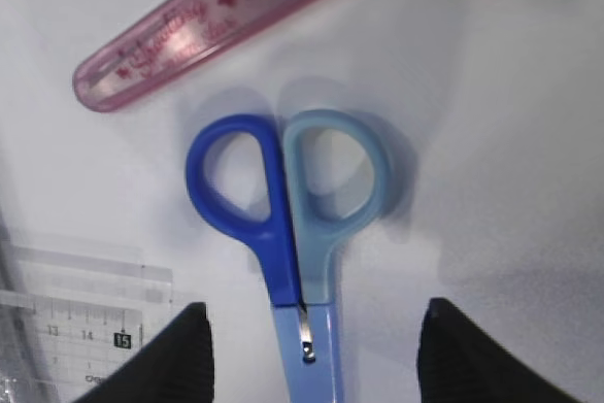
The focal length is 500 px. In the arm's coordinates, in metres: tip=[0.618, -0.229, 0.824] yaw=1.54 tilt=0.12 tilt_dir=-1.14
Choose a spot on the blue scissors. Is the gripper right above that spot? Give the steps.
Blue scissors: pixel (296, 291)
Going straight down, the gripper lands at: (318, 268)
Error right in the picture ~ -0.006 m
Error up in the picture ~ -0.008 m
Picture right, in the arm's axes = (cos(yaw), sin(yaw)) = (cos(1.54), sin(1.54)) = (0.031, 1.000)
Picture up, in the arm's axes = (-sin(yaw), cos(yaw)) = (-1.000, 0.031)
Move = error right * picture right + error up * picture up = -0.006 * (0.031, 1.000) + (-0.008) * (-1.000, 0.031) = (0.008, -0.006) m
Target = tip + move = (0.618, -0.229) + (0.008, -0.006) = (0.626, -0.235) m
Length of the move = sqrt(0.008**2 + (-0.006)**2) = 0.010 m
Lined up (within 0.02 m)? 0.010 < 0.02, so yes
